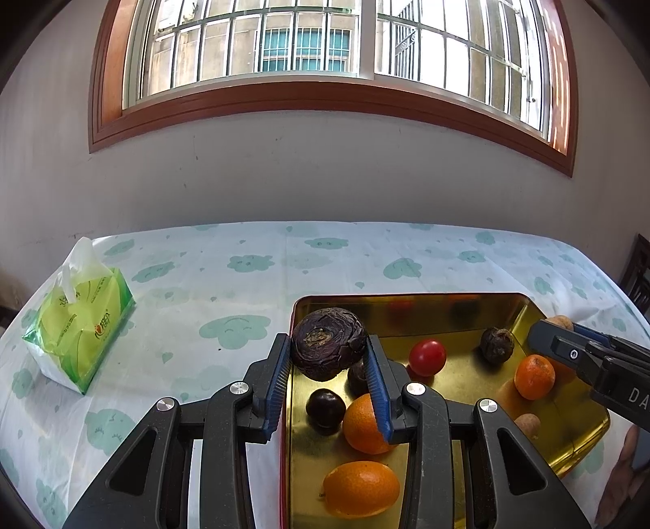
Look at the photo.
Say the depth of the spot at pixel column 336, row 69. -> Roughly 54.9 cm
I'd like the distance from the camera to the spot at pixel column 373, row 165. -> Roughly 51.2 cm
What's the additional depth of the spot at pixel column 208, row 295 compared with the spot at pixel column 321, row 403? -> Roughly 12.0 cm
For this image, determine the depth of the spot at pixel column 405, row 460. -> Roughly 12.4 cm
From this vantage point, how far off is the spot at pixel column 528, row 381? -> Roughly 14.2 cm
The spot at pixel column 405, row 460 from the spot at pixel column 208, row 295, distance? -> Roughly 25.0 cm
Depth of the spot at pixel column 133, row 337 from the viewer? -> Roughly 19.2 cm
